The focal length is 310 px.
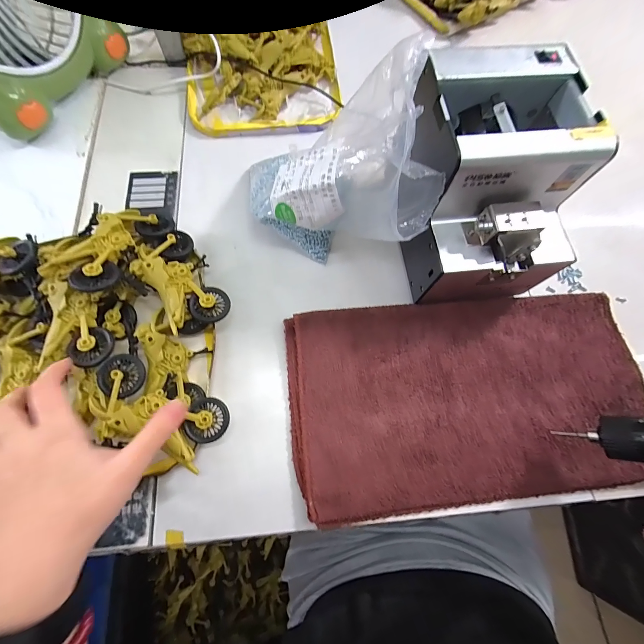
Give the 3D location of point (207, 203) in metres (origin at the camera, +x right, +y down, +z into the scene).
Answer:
(-0.139, -0.145, 0.375)

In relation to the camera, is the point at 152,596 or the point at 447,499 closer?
the point at 447,499

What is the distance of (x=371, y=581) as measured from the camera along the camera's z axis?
1.118 feet

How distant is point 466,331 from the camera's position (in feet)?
1.08

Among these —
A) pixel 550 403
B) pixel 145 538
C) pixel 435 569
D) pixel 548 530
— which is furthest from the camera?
pixel 548 530

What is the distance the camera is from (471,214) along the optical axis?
11.07 inches

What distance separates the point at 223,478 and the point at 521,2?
77.2cm

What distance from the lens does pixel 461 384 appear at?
31.2 cm

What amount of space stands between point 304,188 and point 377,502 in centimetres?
28.5

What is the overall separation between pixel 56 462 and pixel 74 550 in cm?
5.4

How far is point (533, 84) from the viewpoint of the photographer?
0.851 feet

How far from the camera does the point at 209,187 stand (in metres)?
0.38

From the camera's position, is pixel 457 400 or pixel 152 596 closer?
pixel 457 400

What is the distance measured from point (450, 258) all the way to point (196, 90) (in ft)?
1.34

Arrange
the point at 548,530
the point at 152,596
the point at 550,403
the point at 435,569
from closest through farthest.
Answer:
1. the point at 550,403
2. the point at 435,569
3. the point at 152,596
4. the point at 548,530

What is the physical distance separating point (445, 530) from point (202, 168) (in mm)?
547

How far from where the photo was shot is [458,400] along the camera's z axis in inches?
12.10

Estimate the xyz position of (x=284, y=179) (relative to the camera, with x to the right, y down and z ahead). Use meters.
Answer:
(-0.035, -0.133, 0.288)

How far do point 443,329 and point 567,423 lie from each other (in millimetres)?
145

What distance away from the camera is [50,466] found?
0.20 metres

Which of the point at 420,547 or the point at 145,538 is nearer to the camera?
the point at 145,538

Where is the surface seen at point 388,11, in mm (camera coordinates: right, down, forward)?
(105, -494, 491)

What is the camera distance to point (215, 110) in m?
0.41
